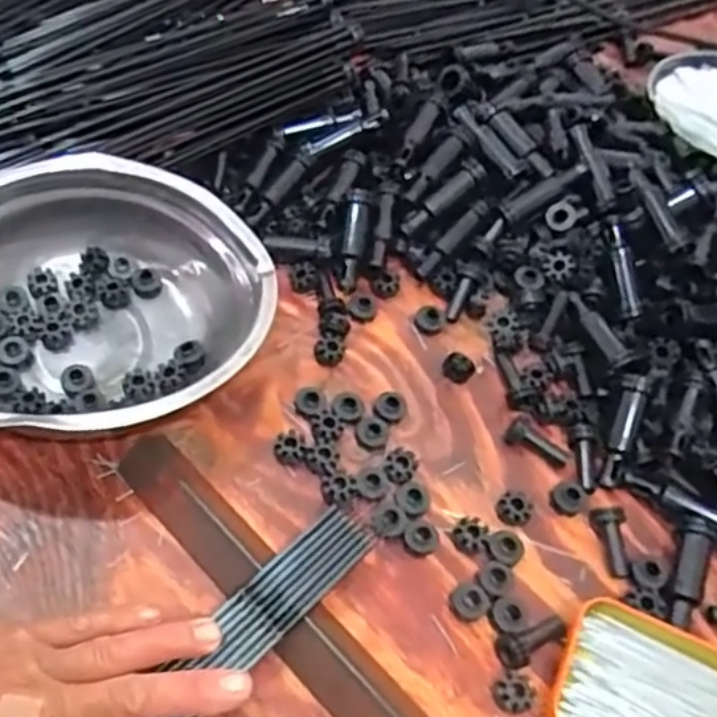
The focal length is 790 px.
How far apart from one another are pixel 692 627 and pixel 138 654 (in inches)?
11.30

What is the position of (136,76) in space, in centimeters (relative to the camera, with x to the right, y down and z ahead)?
(-15.5, -19.6, 53.2)

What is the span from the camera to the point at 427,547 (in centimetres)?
43.8

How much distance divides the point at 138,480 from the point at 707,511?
1.041ft

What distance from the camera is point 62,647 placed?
0.36 metres

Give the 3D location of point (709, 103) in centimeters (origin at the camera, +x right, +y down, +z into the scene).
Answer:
(29.8, -21.9, 72.5)

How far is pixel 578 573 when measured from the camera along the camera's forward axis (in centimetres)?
45.9

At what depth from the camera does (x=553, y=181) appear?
1.825ft

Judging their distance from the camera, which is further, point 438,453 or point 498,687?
point 438,453

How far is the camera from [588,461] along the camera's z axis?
1.590ft

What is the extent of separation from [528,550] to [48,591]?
26.3 centimetres

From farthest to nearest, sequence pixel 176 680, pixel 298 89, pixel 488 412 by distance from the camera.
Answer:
pixel 298 89
pixel 488 412
pixel 176 680

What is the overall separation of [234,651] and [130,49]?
0.40 metres

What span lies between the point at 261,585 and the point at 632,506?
22.7cm

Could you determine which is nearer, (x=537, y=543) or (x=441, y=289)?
(x=537, y=543)

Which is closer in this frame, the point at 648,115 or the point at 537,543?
the point at 537,543

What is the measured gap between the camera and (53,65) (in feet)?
1.69

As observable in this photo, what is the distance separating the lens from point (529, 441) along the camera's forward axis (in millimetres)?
489

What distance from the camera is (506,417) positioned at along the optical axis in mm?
509

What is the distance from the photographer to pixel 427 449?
0.48 m

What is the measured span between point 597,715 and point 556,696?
0.075 feet

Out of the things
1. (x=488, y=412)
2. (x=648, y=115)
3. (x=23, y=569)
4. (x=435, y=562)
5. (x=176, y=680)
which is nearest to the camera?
(x=176, y=680)

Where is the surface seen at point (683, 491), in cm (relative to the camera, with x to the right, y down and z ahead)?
(18.3, 7.6, 47.8)
